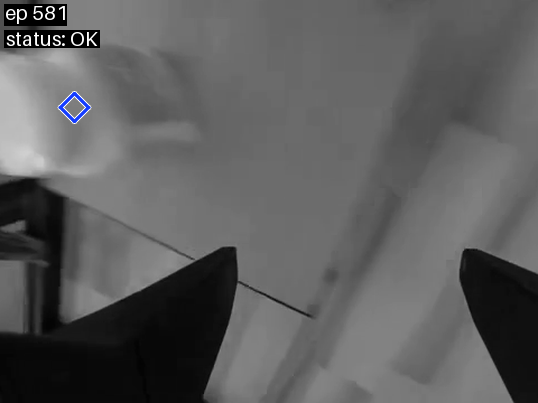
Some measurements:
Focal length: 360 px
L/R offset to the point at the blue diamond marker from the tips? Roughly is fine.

Estimate: 0.11 m to the left.

